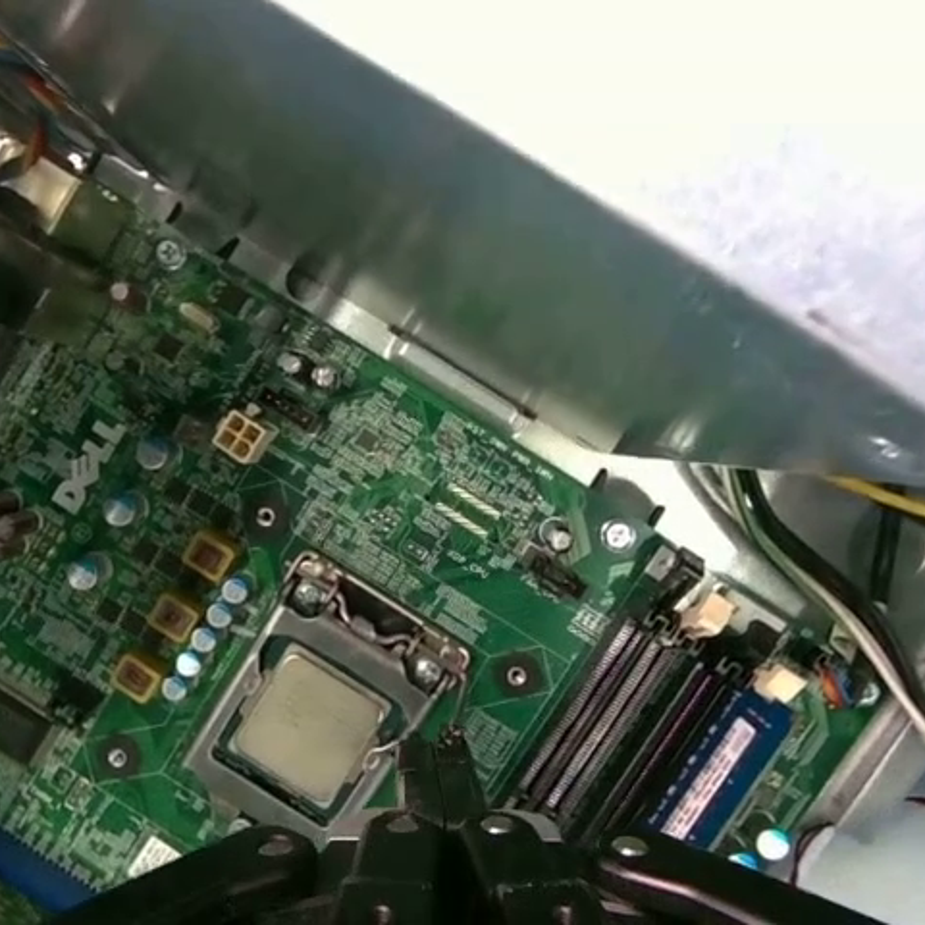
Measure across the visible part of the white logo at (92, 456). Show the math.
Physical span ≈ 2.5 cm
Edge pixels: (62, 508), (110, 426)
Apparent span = √((110 - 62)² + (508 - 426)²) = 95 px
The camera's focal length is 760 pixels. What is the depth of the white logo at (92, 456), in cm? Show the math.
Distance = focal length · physical span / apparent span = 760 · 2.5 / 95 = 20.0 cm
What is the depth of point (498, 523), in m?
0.193
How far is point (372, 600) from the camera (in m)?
0.193
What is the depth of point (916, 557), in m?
0.198
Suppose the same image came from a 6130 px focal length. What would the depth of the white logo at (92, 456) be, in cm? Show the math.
Distance = focal length · physical span / apparent span = 6130 · 2.5 / 95 = 161.3 cm
